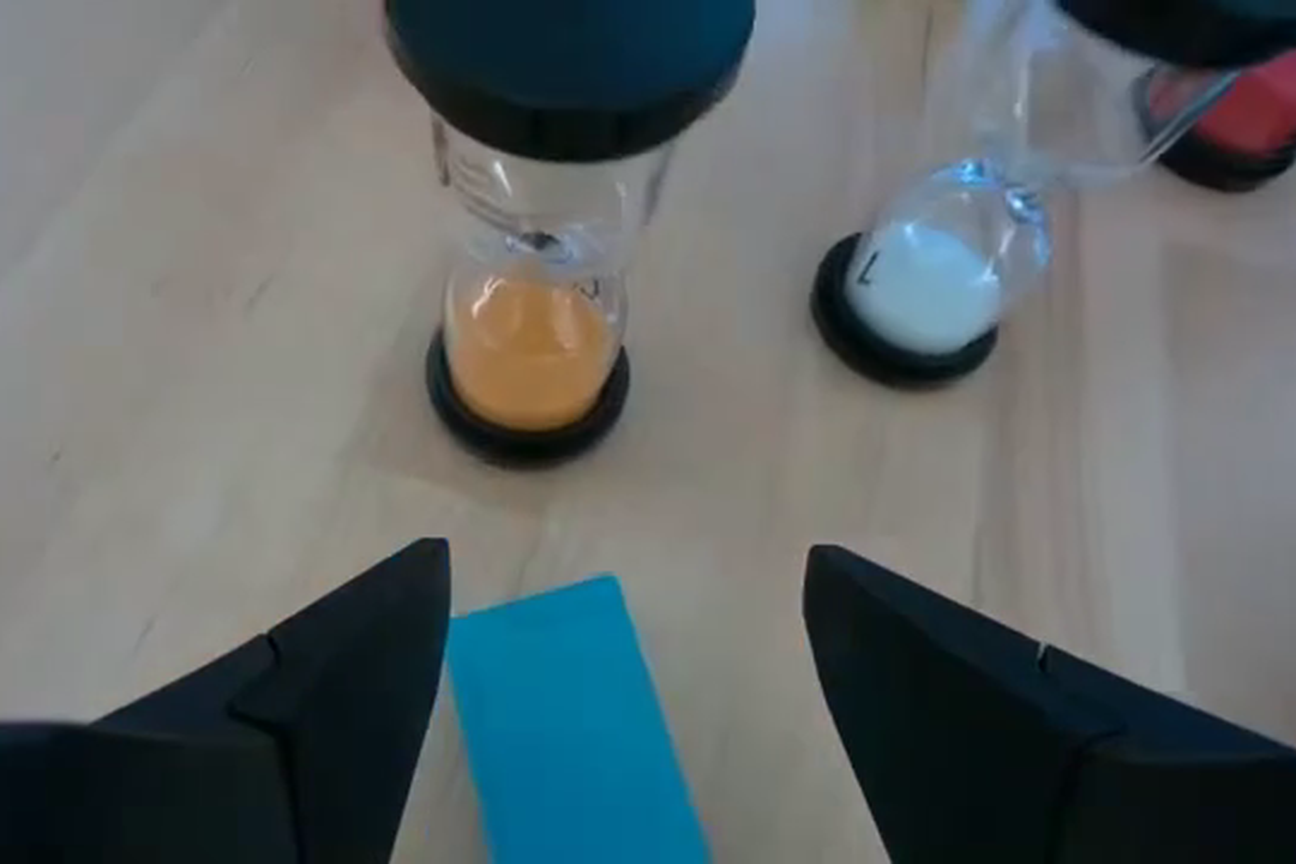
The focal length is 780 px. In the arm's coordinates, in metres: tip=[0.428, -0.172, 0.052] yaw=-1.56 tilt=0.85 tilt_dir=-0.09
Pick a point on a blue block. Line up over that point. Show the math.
Blue block: at (570, 742)
Spot straight below the gripper: (585, 641)
Gap right in the picture ~ -0.003 m
Gap up in the picture ~ -0.017 m
Picture right, in the arm's axes = (cos(yaw), sin(yaw)) = (cos(-1.56), sin(-1.56)) = (0.011, -1.000)
Picture up, in the arm's axes = (-sin(yaw), cos(yaw)) = (1.000, 0.011)
Move = gap right * picture right + gap up * picture up = -0.003 * (0.011, -1.000) + (-0.017) * (1.000, 0.011) = (-0.017, 0.003) m
Target = tip + move = (0.428, -0.172) + (-0.017, 0.003) = (0.411, -0.169) m
Distance to move = sqrt((-0.017)**2 + 0.003**2) = 0.017 m
Lined up before the move (within 0.02 m)? 0.017 < 0.02, so yes
